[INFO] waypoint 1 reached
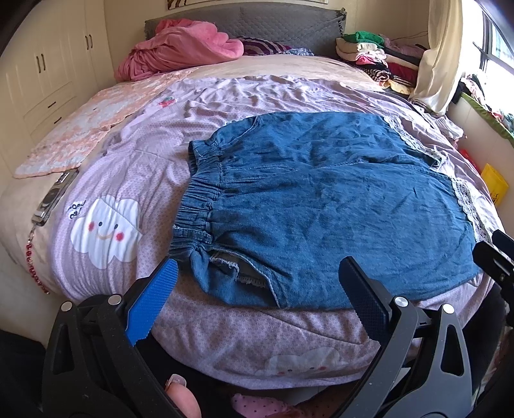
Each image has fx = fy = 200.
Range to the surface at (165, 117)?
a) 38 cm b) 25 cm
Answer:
a
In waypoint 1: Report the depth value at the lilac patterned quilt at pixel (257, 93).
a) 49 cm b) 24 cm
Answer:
a
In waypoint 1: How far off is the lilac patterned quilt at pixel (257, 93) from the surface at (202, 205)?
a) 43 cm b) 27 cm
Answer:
a
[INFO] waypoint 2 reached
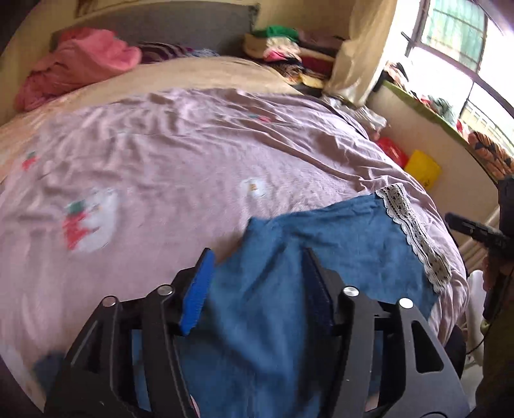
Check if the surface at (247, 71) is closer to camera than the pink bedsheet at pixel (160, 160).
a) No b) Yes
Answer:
a
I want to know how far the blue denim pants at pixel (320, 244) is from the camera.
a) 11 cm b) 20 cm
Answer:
b
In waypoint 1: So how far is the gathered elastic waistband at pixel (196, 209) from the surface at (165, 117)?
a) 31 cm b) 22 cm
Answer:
a
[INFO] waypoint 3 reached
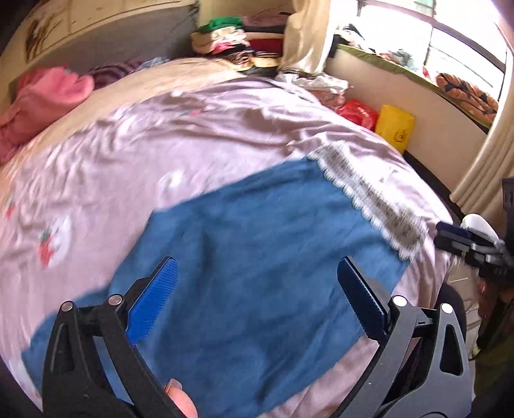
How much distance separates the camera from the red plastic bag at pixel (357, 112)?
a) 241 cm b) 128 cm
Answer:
b
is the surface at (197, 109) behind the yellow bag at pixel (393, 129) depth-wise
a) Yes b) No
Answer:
b
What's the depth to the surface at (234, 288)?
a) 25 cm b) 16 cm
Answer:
b
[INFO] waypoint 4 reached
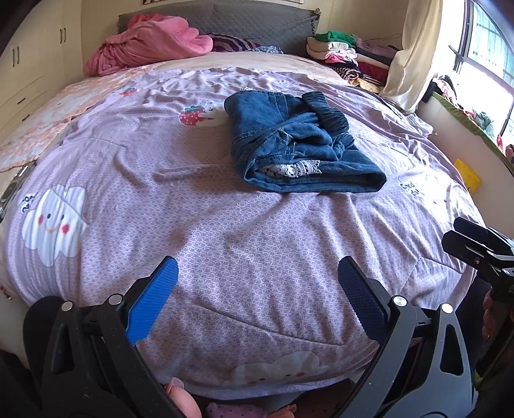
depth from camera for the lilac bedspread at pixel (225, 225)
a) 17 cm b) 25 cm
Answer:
a
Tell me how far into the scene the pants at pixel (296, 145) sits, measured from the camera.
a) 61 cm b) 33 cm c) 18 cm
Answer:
c
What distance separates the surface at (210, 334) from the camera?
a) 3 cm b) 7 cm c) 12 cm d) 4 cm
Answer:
c
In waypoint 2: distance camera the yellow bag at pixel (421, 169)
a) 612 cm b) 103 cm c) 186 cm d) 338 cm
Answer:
b
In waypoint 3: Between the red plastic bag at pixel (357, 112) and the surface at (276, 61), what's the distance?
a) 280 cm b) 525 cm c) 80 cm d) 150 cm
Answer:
c
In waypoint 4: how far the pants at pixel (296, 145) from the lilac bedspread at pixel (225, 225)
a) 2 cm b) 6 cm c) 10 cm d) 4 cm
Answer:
c
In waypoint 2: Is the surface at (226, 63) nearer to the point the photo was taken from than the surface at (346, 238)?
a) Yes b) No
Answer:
b
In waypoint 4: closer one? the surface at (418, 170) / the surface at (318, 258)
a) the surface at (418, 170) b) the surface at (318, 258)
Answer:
b
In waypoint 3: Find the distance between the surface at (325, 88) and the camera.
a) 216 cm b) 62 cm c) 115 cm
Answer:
c
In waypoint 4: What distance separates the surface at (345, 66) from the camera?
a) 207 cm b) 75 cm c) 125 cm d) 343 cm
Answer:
c
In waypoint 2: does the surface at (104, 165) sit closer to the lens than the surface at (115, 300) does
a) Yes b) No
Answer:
b
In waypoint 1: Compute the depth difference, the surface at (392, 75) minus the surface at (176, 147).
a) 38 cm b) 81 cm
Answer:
b
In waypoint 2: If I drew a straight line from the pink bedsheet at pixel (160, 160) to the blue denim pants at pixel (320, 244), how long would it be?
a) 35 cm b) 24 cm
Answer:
b
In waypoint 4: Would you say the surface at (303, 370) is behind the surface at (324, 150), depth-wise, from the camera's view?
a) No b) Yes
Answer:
a
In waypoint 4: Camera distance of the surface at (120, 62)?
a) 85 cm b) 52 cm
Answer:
a
